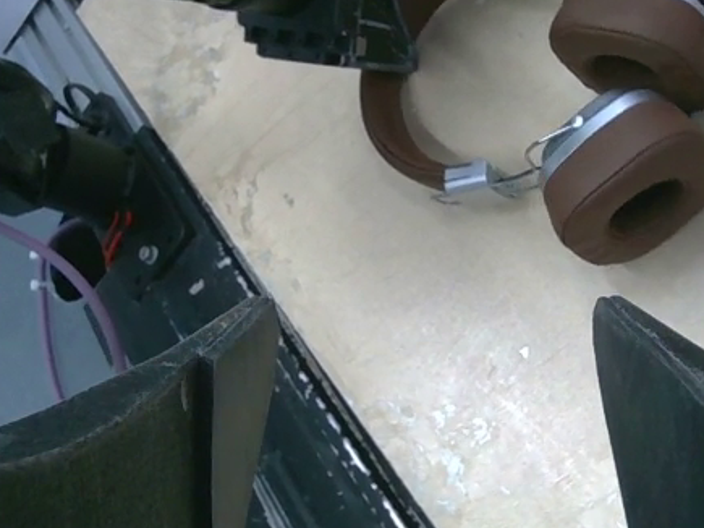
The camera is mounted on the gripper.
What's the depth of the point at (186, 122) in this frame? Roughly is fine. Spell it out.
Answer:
fifty-six centimetres
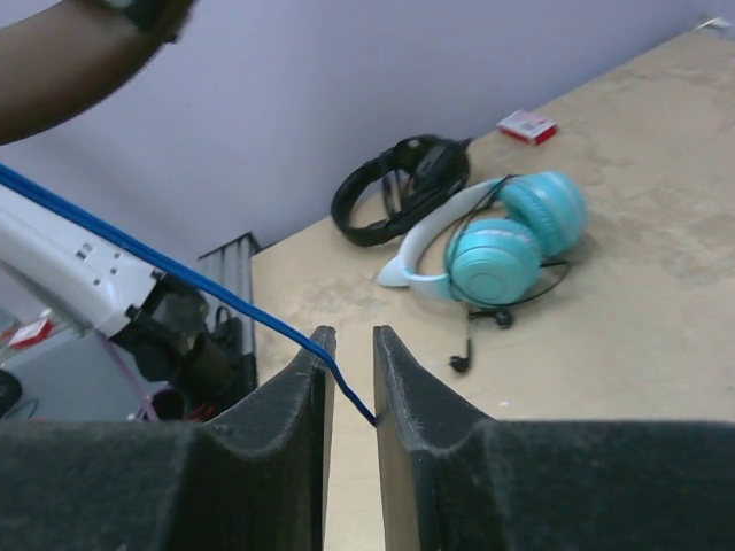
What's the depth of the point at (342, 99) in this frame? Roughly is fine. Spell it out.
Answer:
sixty-nine centimetres
